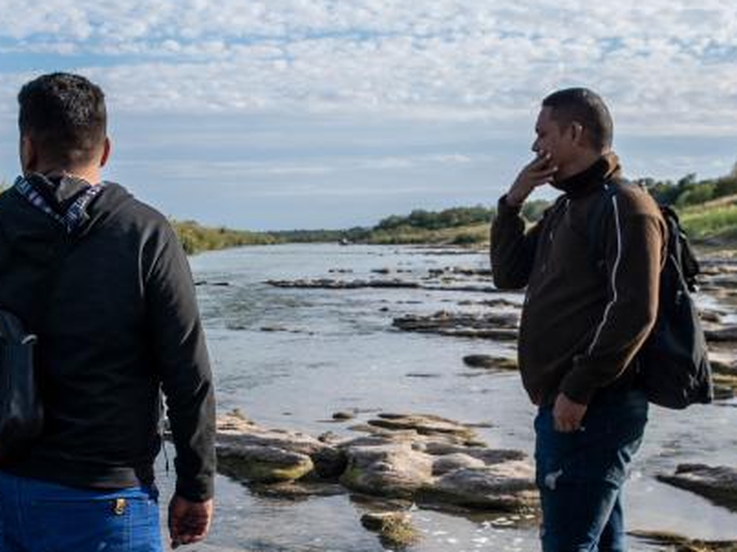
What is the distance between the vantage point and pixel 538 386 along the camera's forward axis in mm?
4350

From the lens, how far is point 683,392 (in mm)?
4209

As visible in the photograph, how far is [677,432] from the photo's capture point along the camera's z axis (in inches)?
498

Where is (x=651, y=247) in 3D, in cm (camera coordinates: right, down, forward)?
(102, -9, 411)

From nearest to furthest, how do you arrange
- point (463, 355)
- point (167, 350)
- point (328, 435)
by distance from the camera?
point (167, 350), point (328, 435), point (463, 355)

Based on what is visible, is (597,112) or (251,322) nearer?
(597,112)

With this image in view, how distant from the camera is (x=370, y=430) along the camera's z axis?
1255cm

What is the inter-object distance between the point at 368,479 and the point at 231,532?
1881 millimetres

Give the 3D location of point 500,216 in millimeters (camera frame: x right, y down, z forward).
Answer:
(556, -246, 4817)

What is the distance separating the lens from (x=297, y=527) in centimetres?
858

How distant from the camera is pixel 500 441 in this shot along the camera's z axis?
12455mm

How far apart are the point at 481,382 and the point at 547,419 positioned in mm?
13149

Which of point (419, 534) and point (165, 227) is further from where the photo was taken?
point (419, 534)

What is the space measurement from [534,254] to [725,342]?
1660cm

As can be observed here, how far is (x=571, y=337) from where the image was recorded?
4.22 m

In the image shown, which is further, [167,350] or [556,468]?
[556,468]

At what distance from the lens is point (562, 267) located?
4.27 metres

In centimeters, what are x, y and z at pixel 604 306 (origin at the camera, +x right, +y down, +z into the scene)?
(87, 12, 417)

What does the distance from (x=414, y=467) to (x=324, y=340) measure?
551 inches

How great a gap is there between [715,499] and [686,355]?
5.84 meters

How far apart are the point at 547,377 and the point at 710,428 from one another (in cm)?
918

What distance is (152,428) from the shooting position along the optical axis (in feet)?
11.0

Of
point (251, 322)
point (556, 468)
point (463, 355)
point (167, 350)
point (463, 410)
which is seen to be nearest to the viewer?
point (167, 350)
